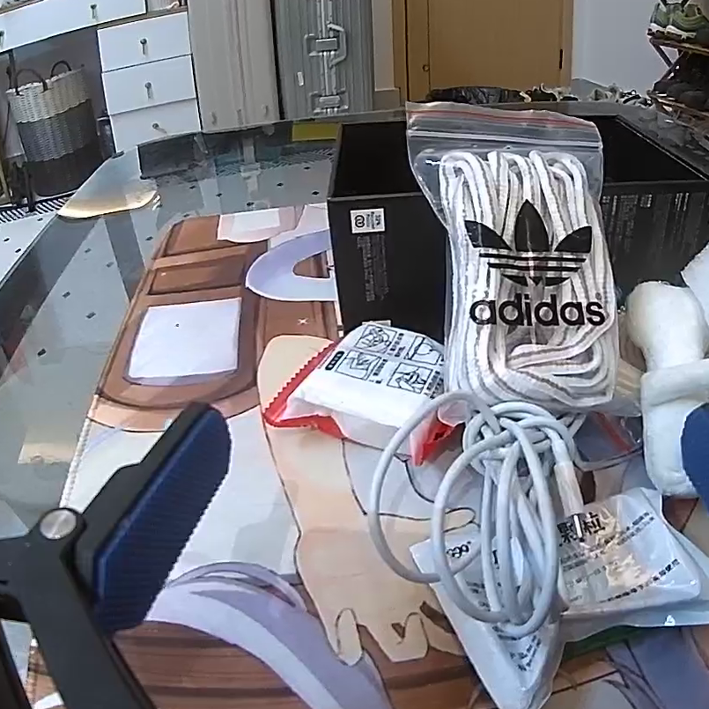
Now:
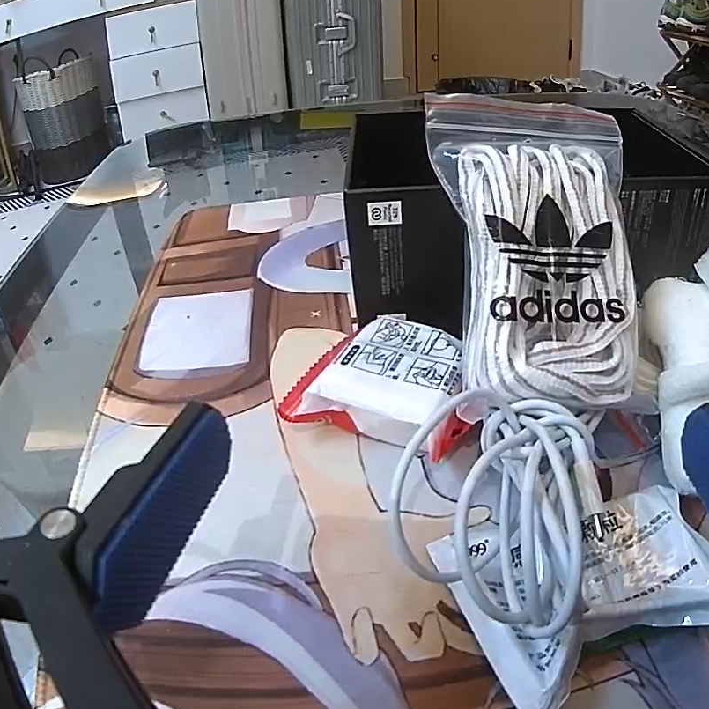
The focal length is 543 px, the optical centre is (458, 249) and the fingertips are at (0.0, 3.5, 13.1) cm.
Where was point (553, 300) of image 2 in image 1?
[533, 304]
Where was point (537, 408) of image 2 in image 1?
[517, 410]
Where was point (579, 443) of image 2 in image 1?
[560, 445]
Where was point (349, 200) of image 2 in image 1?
[332, 208]
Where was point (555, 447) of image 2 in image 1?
[533, 449]
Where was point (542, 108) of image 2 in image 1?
[522, 115]
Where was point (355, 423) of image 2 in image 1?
[339, 427]
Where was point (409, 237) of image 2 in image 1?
[392, 244]
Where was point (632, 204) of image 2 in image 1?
[614, 209]
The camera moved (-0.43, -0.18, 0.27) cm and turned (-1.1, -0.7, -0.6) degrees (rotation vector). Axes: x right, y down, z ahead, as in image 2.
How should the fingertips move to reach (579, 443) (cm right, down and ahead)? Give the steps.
Match in image 1: (560, 445)
Lens distortion: too large to triangulate
Estimated depth ≈ 14.7 cm
Right of the camera ≈ 3.5 cm
Down from the camera ≈ 5.6 cm
Offset = (right, down, depth) - fingertips = (3.5, 5.6, 14.7) - (0.0, 3.5, 13.1) = (3.5, 2.1, 1.6) cm
Would the fingertips close on that exact spot? no
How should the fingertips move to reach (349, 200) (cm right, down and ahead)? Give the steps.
Match in image 1: (332, 208)
Lens distortion: small
Without the rotation = (332, 208) rotated by (1.1, 0.7, 0.6) degrees = (339, 196)
Shift in x = 339 - 349 = -10 px
Pixels from centre = 339 - 458 = -119 px
Depth = (focal length × move right - pixels from centre × move ahead) / shift = (543 × (-0.43) - (-119) × 0.27) / (-10) = (-233.49 - (-32.13)) / (-10) = -201.36 / (-10) = 20.1 cm
Right of the camera = (x - centre x) × depth / focal length = (349 - 458) × 20.1 / 543 = -4.0 cm
Down from the camera = (y - centre y) × depth / focal length = (200 - 249) × 20.1 / 543 = -1.8 cm
Offset = (right, down, depth) - fingertips = (-4.0, -1.8, 20.1) - (0.0, 3.5, 13.1) = (-4.0, -5.3, 7.0) cm
Would the fingertips close on that exact spot? no
